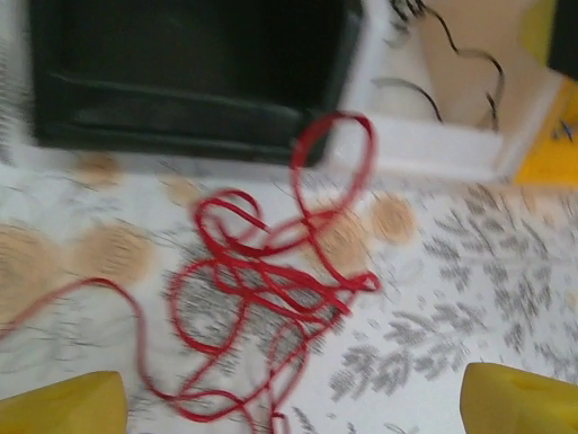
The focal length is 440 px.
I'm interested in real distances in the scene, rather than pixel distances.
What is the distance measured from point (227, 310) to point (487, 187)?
0.635 feet

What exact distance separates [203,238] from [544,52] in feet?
0.59

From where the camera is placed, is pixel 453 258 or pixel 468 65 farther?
pixel 468 65

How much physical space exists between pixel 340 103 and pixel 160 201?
90 millimetres

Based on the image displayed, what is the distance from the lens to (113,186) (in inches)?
7.49

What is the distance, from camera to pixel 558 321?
0.27 meters

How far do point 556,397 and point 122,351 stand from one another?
147 millimetres

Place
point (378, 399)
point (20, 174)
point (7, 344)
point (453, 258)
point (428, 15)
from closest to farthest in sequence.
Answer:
point (7, 344)
point (20, 174)
point (378, 399)
point (453, 258)
point (428, 15)

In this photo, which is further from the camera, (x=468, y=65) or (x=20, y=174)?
(x=468, y=65)

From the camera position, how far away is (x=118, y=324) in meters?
0.17

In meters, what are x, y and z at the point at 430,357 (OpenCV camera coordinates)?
(0.073, 0.072, 0.224)

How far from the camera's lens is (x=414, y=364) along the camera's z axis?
0.717ft

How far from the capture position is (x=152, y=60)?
0.713 ft

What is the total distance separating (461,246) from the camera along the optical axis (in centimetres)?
26.0

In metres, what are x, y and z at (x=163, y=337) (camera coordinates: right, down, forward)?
(-0.051, 0.049, 0.176)

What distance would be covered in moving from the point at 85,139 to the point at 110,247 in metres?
0.04

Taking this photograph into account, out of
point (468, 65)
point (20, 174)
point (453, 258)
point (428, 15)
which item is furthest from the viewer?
point (428, 15)

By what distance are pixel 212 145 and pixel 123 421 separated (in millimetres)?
114

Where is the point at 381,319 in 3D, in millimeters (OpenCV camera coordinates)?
(46, 52, 220)

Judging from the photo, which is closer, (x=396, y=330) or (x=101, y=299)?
(x=101, y=299)

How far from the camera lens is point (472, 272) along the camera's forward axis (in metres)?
0.26

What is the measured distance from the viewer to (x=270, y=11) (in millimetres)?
241

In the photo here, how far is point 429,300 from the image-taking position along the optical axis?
23.7 cm
